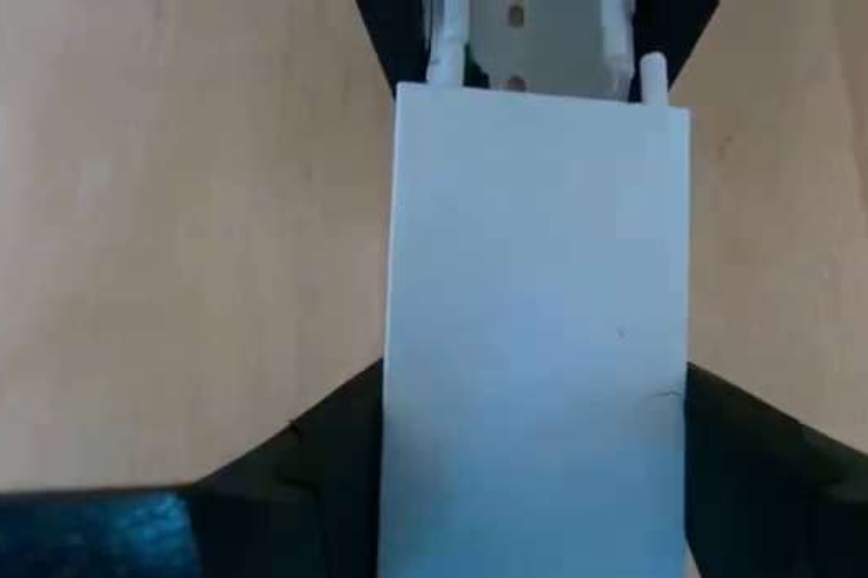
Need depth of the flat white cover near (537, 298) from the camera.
Somewhere near 8.6 cm.
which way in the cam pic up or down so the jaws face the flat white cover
Up, in the camera frame.
